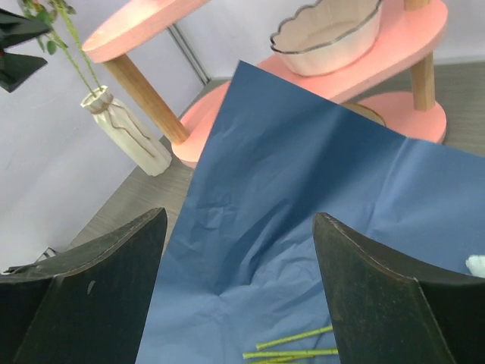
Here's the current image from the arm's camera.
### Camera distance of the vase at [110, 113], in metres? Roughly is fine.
Looks like 0.65m.

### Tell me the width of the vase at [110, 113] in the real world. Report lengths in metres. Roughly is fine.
Somewhere near 0.08m.

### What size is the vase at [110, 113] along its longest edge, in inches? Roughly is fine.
I'd guess 10in.

